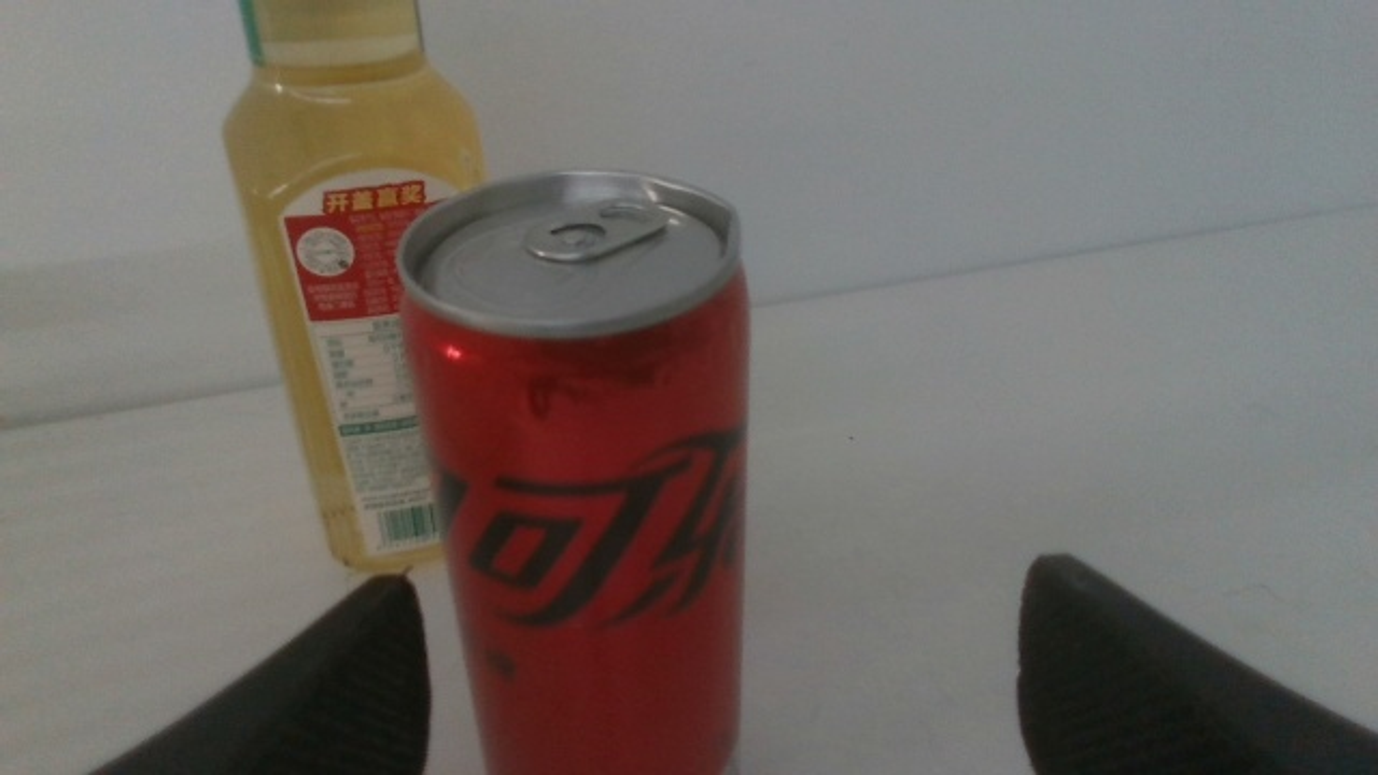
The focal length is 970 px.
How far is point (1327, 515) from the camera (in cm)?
33.0
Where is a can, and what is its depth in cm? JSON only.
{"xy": [580, 474], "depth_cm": 14.9}
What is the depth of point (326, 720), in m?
0.091
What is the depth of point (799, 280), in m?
0.443
